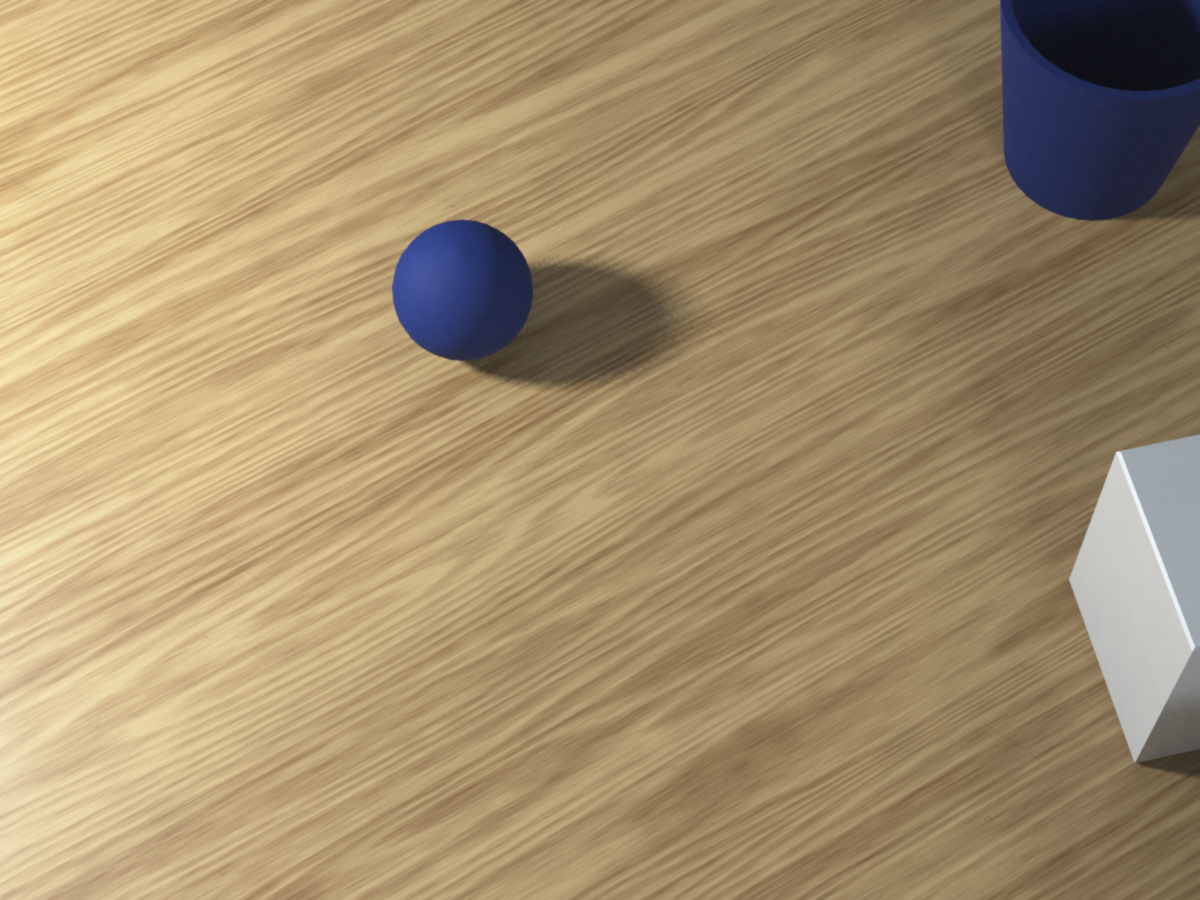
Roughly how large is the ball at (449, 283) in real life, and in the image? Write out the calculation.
True size: about 4.2 cm
Endpoints: (400, 259), (525, 321)
Size in the image = sqrt((525 - 400)^2 + (321 - 259)^2) = 140 px
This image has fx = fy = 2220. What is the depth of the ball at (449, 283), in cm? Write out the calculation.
Depth = focal length * true size / size in the image = 2220 * 4.2 / 140 = 66.6 cm
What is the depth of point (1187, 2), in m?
0.681
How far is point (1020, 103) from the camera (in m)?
0.669
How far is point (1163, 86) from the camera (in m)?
0.707
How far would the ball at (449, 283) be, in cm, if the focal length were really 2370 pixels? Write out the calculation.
Depth = focal length * true size / size in the image = 2370 * 4.2 / 140 = 71.1 cm
